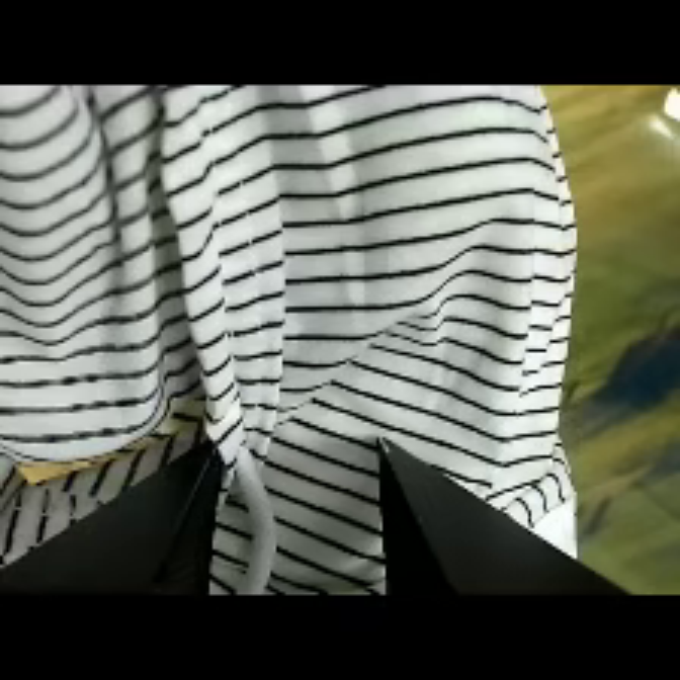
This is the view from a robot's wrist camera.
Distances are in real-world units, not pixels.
Q: Judging from the image, how far is the point at (587, 374) from the point at (617, 326)?
A: 0.017 m
Q: what is distance between the point at (608, 459) and the point at (623, 557)
A: 0.044 m
Q: How far does the point at (602, 541) lie from the point of view of this shot?
A: 0.245 m
Q: Guess how far the point at (617, 326) is from the lens.
A: 0.212 m
Q: From the point at (626, 557), how far is the point at (602, 541)?
A: 0.015 m
